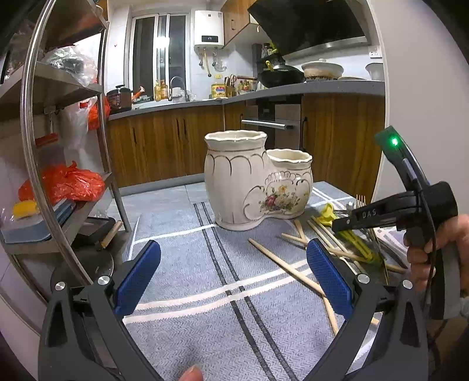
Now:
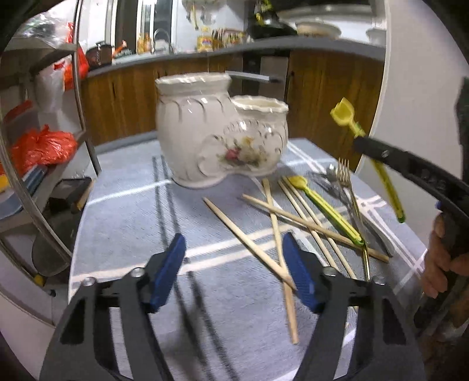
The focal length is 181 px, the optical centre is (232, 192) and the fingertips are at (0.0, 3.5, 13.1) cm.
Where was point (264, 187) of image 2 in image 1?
[297, 226]
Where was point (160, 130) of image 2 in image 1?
[208, 180]
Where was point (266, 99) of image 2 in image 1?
[291, 149]
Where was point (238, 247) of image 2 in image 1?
[283, 275]
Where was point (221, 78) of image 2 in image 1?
[260, 136]
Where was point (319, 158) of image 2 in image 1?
[338, 198]
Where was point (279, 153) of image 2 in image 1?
[307, 197]
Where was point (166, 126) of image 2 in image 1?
[216, 178]
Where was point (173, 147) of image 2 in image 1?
[222, 196]
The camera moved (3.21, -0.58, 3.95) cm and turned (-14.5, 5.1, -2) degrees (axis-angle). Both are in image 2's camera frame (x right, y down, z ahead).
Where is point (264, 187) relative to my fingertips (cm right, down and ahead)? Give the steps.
Same point in image 1: (297, 226)
Lens distortion: too large to triangulate
Estimated depth ≈ 23.1 cm
Right of the camera = (x - centre x) × depth / focal length = (264 - 232) × 23.1 / 181 = 4.1 cm
Down from the camera = (y - centre y) × depth / focal length = (187 - 192) × 23.1 / 181 = -0.6 cm
Offset = (right, down, depth) - fingertips = (4.1, -0.6, 23.1) - (0.0, 3.5, 13.1) = (4.1, -4.1, 10.0) cm
If I closed now, would that point be between the fingertips? no
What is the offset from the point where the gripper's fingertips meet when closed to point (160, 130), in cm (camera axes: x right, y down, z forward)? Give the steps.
Same point in image 1: (208, 180)
Lens distortion: too large to triangulate
Estimated depth ≈ 18.1 cm
Right of the camera ≈ -8.0 cm
Down from the camera ≈ -6.8 cm
Offset = (right, down, depth) - fingertips = (-8.0, -6.8, 18.1) - (0.0, 3.5, 13.1) = (-8.0, -10.3, 5.0) cm
If I closed now, would that point be between the fingertips? no
